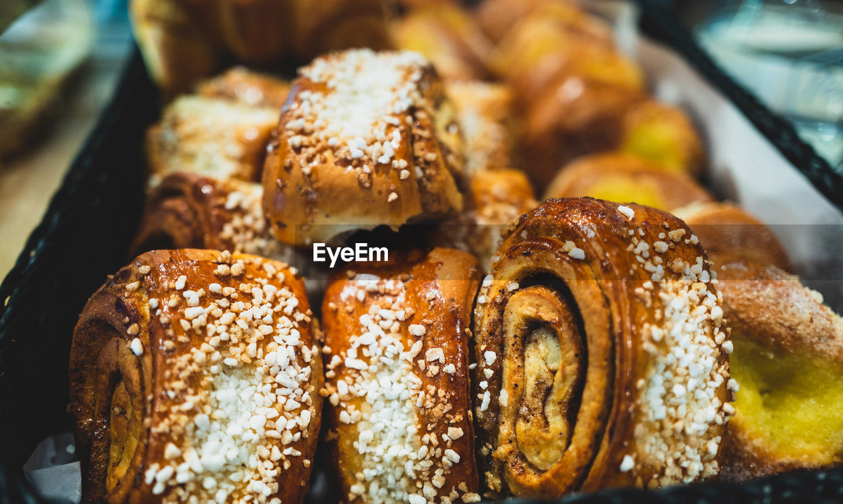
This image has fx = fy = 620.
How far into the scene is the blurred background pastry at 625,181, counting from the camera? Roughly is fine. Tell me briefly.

The depth of the blurred background pastry at 625,181 is 29cm.

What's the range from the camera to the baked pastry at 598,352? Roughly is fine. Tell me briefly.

The depth of the baked pastry at 598,352 is 17cm.

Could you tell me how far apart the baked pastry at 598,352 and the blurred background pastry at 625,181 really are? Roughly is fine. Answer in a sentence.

The Euclidean distance from the baked pastry at 598,352 to the blurred background pastry at 625,181 measures 15cm.

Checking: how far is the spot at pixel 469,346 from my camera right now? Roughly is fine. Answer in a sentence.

The distance from the camera to the spot at pixel 469,346 is 20cm.

